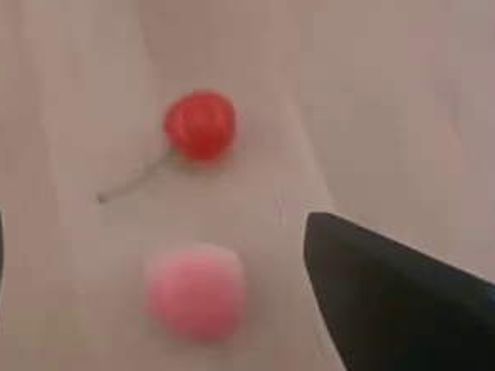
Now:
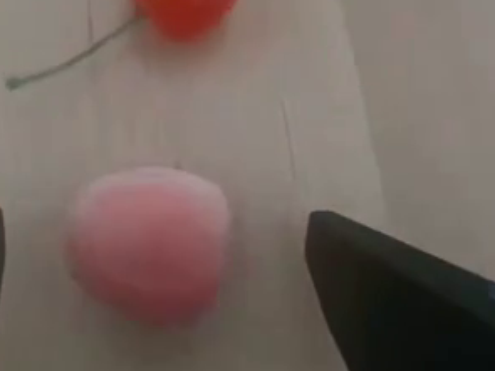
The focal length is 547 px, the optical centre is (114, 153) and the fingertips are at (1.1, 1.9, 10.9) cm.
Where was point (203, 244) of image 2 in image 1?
[230, 289]
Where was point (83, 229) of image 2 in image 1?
[154, 283]
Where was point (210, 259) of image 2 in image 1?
[235, 297]
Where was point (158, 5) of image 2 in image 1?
[185, 142]
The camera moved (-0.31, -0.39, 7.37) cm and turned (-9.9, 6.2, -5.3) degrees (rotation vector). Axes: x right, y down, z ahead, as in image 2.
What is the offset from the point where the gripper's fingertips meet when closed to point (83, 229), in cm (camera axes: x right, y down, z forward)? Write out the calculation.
Same point in image 1: (154, 283)
Lens distortion: small
Corrected for the turn = (154, 283) rotated by (9.9, -6.2, 5.3) degrees = (87, 186)
Disparity in y = 186 - 229 = -43 px
Pixels from centre = 186 - 153 = 33 px
Depth = (focal length * move down - pixels from centre * move ahead) / disparity = (547 * (-0.39) - 33 * 7.37) / (-43) = (-213.33 - 243.21) / (-43) = -456.54 / (-43) = 10.6 cm
Right of the camera = (x - centre x) * depth / focal length = (83 - 114) * 10.6 / 547 = -0.6 cm
Down from the camera = (y - centre y) * depth / focal length = (229 - 153) * 10.6 / 547 = 1.5 cm
Offset = (right, down, depth) - fingertips = (-0.6, 1.5, 10.6) - (1.1, 1.9, 10.9) = (-1.7, -0.4, -0.3) cm
Between the fingers? yes
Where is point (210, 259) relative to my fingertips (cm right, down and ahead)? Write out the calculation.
Same point in image 1: (235, 297)
Lens distortion: small
Corrected for the turn = (235, 297) rotated by (9.9, -6.2, 5.3) degrees = (163, 205)
Disparity in y = 205 - 259 = -54 px
Pixels from centre = 205 - 153 = 52 px
Depth = (focal length * move down - pixels from centre * move ahead) / disparity = (547 * (-0.39) - 52 * 7.37) / (-54) = (-213.33 - 383.24) / (-54) = -596.57 / (-54) = 11.0 cm
Right of the camera = (x - centre x) * depth / focal length = (210 - 114) * 11.0 / 547 = 1.9 cm
Down from the camera = (y - centre y) * depth / focal length = (259 - 153) * 11.0 / 547 = 2.1 cm
Offset = (right, down, depth) - fingertips = (1.9, 2.1, 11.0) - (1.1, 1.9, 10.9) = (0.8, 0.2, 0.1) cm
Between the fingers? yes
